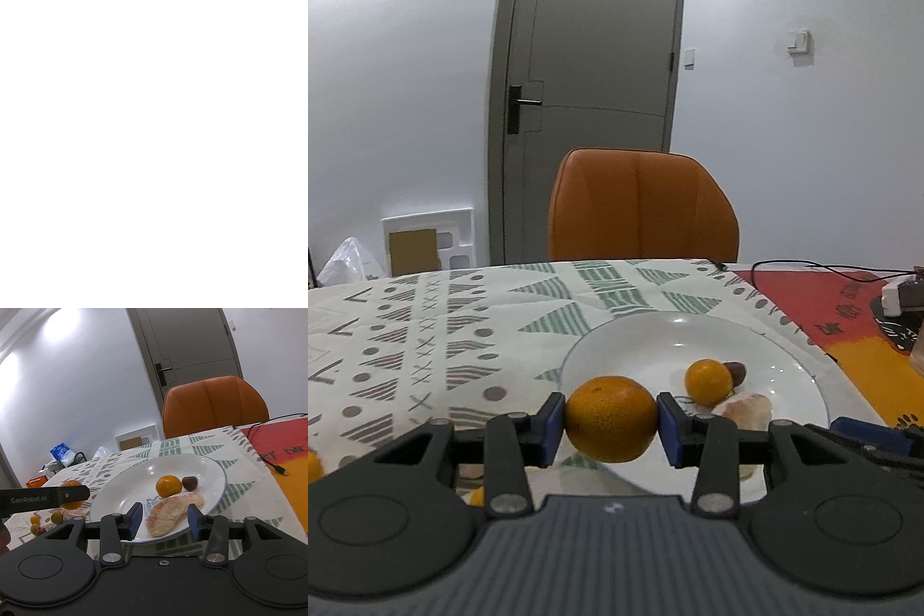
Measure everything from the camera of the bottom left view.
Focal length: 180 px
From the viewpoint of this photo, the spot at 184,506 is 22.6 cm away.
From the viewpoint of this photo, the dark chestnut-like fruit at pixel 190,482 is 26.6 cm away.
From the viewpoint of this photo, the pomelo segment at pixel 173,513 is 22.0 cm away.
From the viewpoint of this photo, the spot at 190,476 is 27.2 cm away.
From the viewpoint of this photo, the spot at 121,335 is 141.0 cm away.
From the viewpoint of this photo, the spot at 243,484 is 24.5 cm away.
